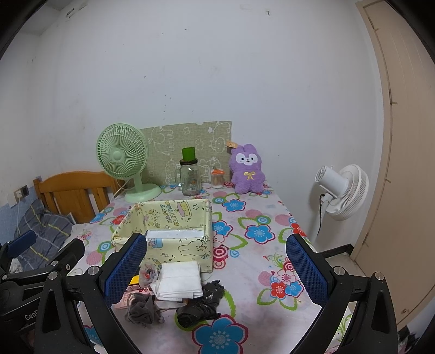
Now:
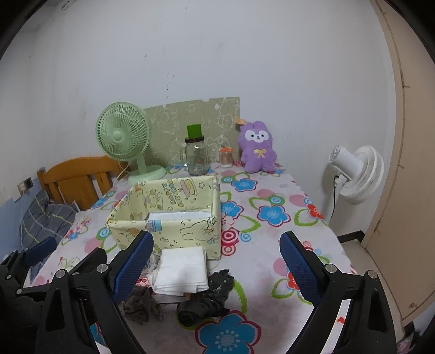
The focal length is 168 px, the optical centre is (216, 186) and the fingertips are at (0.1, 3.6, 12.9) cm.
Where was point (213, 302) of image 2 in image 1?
[207, 307]
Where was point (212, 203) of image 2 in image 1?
[205, 224]
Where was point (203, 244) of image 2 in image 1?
[197, 259]
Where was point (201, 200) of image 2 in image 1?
[195, 220]
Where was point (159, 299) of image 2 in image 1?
[161, 305]
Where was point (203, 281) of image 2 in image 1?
[198, 289]
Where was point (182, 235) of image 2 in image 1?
[179, 251]
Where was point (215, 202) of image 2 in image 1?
[208, 223]
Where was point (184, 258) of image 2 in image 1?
[181, 271]
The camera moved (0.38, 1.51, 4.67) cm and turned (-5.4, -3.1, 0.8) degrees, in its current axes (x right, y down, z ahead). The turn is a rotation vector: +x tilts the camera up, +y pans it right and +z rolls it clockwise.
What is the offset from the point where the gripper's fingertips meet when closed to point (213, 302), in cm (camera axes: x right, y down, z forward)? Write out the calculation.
Match in image 1: (207, 307)
Lens distortion: too large to triangulate
Depth by eye: about 18.1 cm
Right of the camera: about -0.4 cm
Down from the camera: about 15.1 cm
From the fingertips = (right, down, depth) - fingertips = (-0.4, 15.1, 18.1) - (0.1, 3.6, 12.9) = (-0.5, 11.5, 5.2) cm
Is that point where the fingertips would close? no
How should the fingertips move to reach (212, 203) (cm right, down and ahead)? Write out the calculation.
Match in image 1: (205, 224)
Lens distortion: small
With the camera's turn undone = (205, 224) rotated by (5.4, 3.1, -0.8) degrees = (215, 208)
Disparity in y = 208 - 203 = 5 px, too small to triangulate
Depth by eye: about 27.4 cm
Right of the camera = (x - centre x) * depth / focal length = (212 - 216) * 27.4 / 168 = -0.7 cm
Down from the camera = (y - centre y) * depth / focal length = (203 - 186) * 27.4 / 168 = 2.8 cm
From the fingertips = (right, down, depth) - fingertips = (-0.7, 2.8, 27.4) - (0.1, 3.6, 12.9) = (-0.8, -0.8, 14.5) cm
Is that point where the fingertips would close? no
